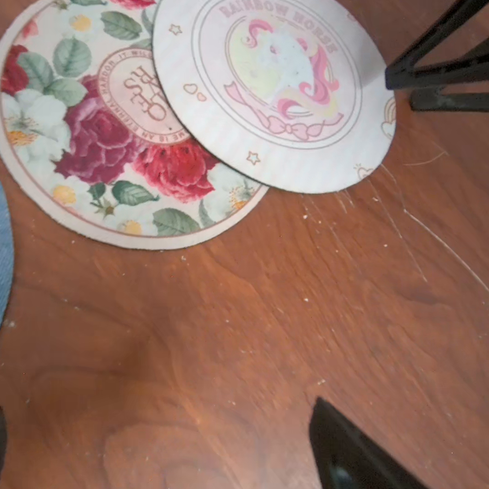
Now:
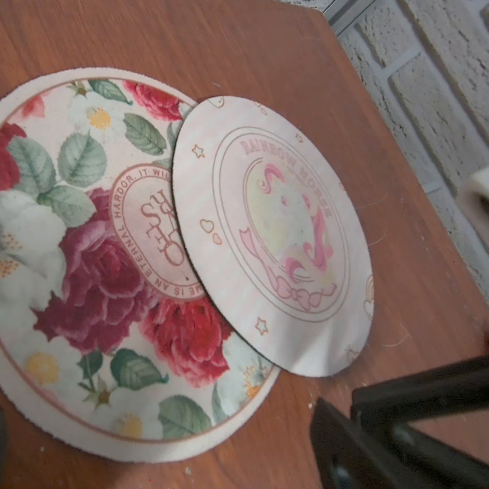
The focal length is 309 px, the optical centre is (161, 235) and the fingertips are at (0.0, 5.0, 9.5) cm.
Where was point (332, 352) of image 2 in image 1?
[336, 172]
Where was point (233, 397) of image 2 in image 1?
[219, 209]
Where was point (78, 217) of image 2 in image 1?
[74, 98]
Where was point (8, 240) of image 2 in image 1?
[28, 121]
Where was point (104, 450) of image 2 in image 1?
[114, 241]
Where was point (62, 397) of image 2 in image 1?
[80, 211]
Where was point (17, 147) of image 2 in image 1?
[23, 60]
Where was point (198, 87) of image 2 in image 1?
out of view
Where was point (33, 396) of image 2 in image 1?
[61, 210]
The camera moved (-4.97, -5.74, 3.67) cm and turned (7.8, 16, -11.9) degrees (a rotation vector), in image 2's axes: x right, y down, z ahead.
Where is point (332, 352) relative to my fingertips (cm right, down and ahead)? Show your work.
Same point in image 1: (336, 172)
Lens distortion: small, but non-square pixels can throw off triangulation
Depth ≈ 18.5 cm
Right of the camera ≈ 10.2 cm
Down from the camera ≈ 6.6 cm
From the fingertips = (right, down, depth) - fingertips = (10.2, 6.6, 18.5) - (0.0, 5.0, 9.5) = (10.2, 1.6, 9.0) cm
Between the fingers? no
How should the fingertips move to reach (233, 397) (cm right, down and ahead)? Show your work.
Same point in image 1: (219, 209)
Lens distortion: small, but non-square pixels can throw off triangulation
Depth ≈ 14.3 cm
Right of the camera ≈ 3.3 cm
Down from the camera ≈ 7.0 cm
From the fingertips = (right, down, depth) - fingertips = (3.3, 7.0, 14.3) - (0.0, 5.0, 9.5) = (3.3, 2.0, 4.8) cm
Between the fingers? no
